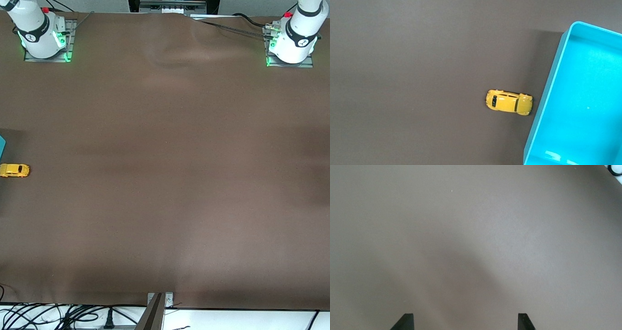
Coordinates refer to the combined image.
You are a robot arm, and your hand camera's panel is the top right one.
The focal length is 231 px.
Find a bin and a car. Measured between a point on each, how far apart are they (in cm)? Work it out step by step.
Bin: pixel (607, 125), depth ~ 54.5 cm
Car: pixel (509, 103), depth ~ 50.7 cm
Difference in the image plane ~ 24.1 cm
Depth difference = 54.5 - 50.7 = 3.8 cm
Distance = sqrt(difference in the image plane**2 + depth difference**2) = sqrt(24.1**2 + 3.8**2) = 24.4 cm
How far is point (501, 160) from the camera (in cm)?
57.2
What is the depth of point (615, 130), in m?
0.546
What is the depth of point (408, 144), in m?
0.571
